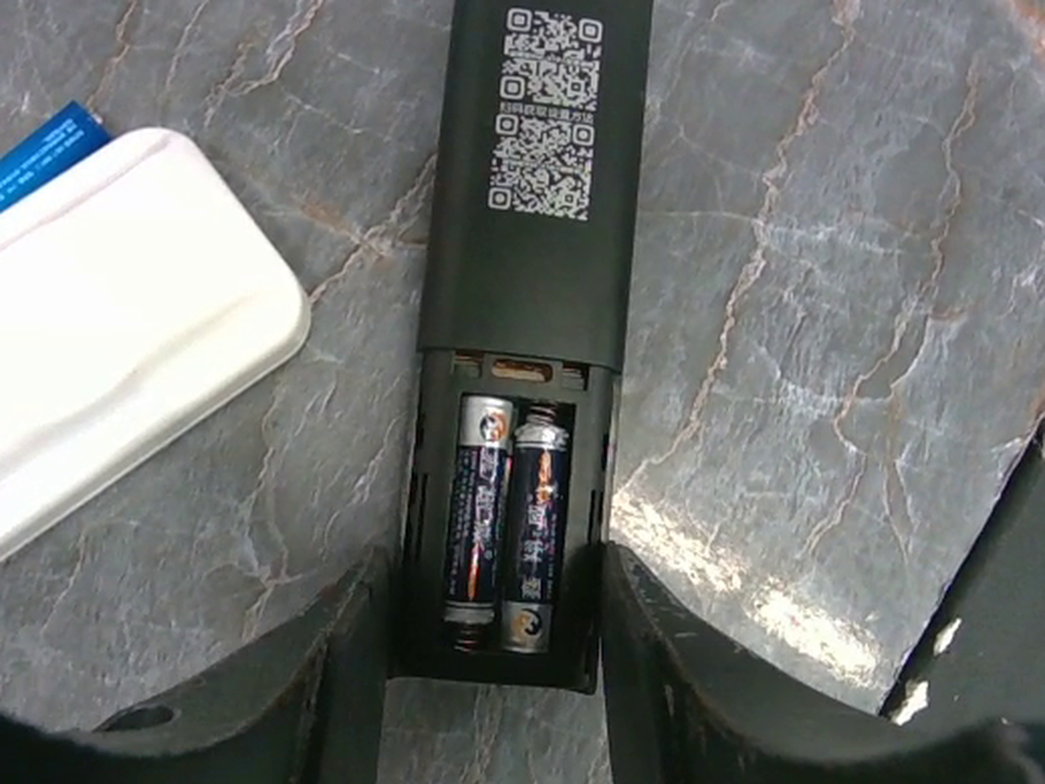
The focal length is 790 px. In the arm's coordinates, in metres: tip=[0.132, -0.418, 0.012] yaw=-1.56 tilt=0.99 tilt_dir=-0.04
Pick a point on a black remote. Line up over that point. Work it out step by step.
Black remote: at (527, 226)
Spot straight below the gripper: (496, 572)
Gap right in the picture ≈ 0.005 m
Gap up in the picture ≈ 0.063 m
Picture right, in the arm's axes = (cos(yaw), sin(yaw)) = (cos(-1.56), sin(-1.56)) = (0.011, -1.000)
Picture up, in the arm's axes = (-sin(yaw), cos(yaw)) = (1.000, 0.011)
Move = gap right × picture right + gap up × picture up = 0.005 × (0.011, -1.000) + 0.063 × (1.000, 0.011) = (0.063, -0.004) m
New position = tip + move = (0.132, -0.418) + (0.063, -0.004) = (0.195, -0.422) m
Length of the move = √(0.063² + (-0.004)²) = 0.063 m
Lined up before moving (within 0.02 m)? 0.063 ≥ 0.02, so no
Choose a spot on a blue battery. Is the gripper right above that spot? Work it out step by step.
Blue battery: at (3, 180)
Spot straight below the gripper: (496, 572)
Gap right in the picture ≈ -0.089 m
Gap up in the picture ≈ 0.071 m
Picture right, in the arm's axes = (cos(yaw), sin(yaw)) = (cos(-1.56), sin(-1.56)) = (0.011, -1.000)
Picture up, in the arm's axes = (-sin(yaw), cos(yaw)) = (1.000, 0.011)
Move = gap right × picture right + gap up × picture up = -0.089 × (0.011, -1.000) + 0.071 × (1.000, 0.011) = (0.070, 0.090) m
New position = tip + move = (0.132, -0.418) + (0.070, 0.090) = (0.202, -0.328) m
Length of the move = √(0.070² + 0.090²) = 0.114 m
Lined up (within 0.02 m)? 0.114 ≥ 0.02, so no
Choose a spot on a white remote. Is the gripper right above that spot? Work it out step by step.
White remote: at (55, 369)
Spot straight below the gripper: (496, 572)
Gap right in the picture ≈ -0.075 m
Gap up in the picture ≈ 0.034 m
Picture right, in the arm's axes = (cos(yaw), sin(yaw)) = (cos(-1.56), sin(-1.56)) = (0.011, -1.000)
Picture up, in the arm's axes = (-sin(yaw), cos(yaw)) = (1.000, 0.011)
Move = gap right × picture right + gap up × picture up = -0.075 × (0.011, -1.000) + 0.034 × (1.000, 0.011) = (0.033, 0.075) m
New position = tip + move = (0.132, -0.418) + (0.033, 0.075) = (0.165, -0.343) m
Length of the move = √(0.033² + 0.075²) = 0.082 m
Lined up (within 0.02 m)? 0.082 ≥ 0.02, so no
